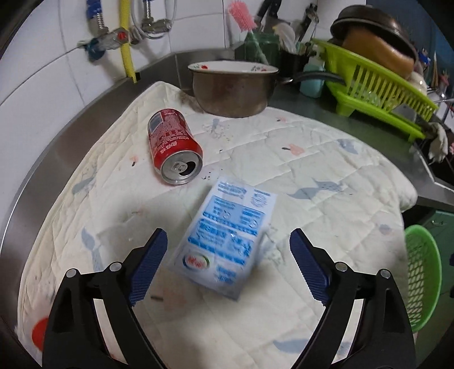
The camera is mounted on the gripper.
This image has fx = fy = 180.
Q1. width of the red soda can near <173, 146>?
a) 2.8 cm
b) 5.7 cm
A1. b

Q2. Hey, which is nearer the camera, the white quilted cloth near <298, 182> or the red soda can near <173, 146>?
a) the white quilted cloth
b) the red soda can
A2. b

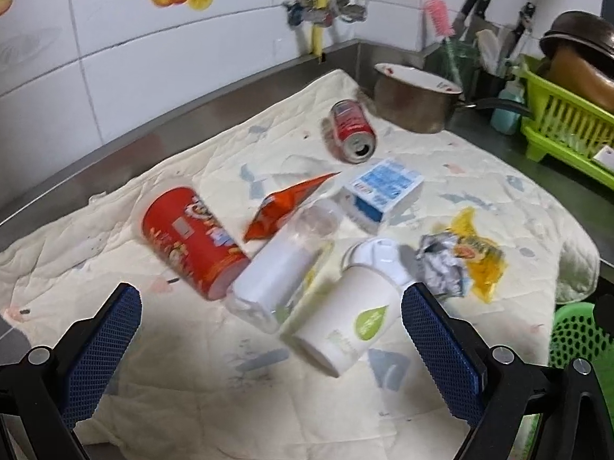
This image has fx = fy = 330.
Q3. Hey, which is nearer the camera, the red chip can near <193, 242> or the red soda can near <352, 123>?
a) the red chip can
b) the red soda can
A3. a

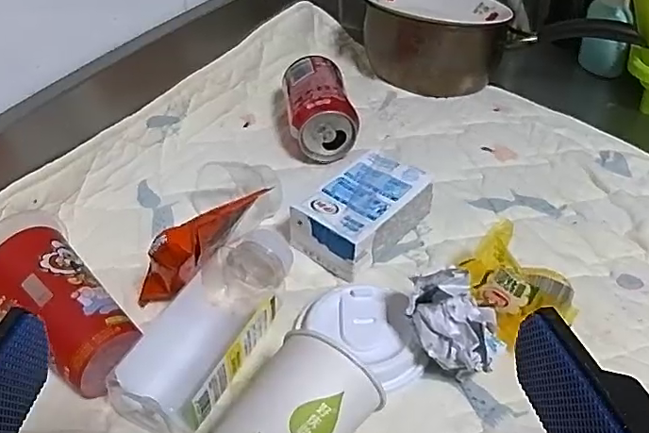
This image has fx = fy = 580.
Q4. Hey, which is nearer the camera, the paper cup near <306, 413> or the milk carton near <362, 210>?
a) the milk carton
b) the paper cup
A4. b

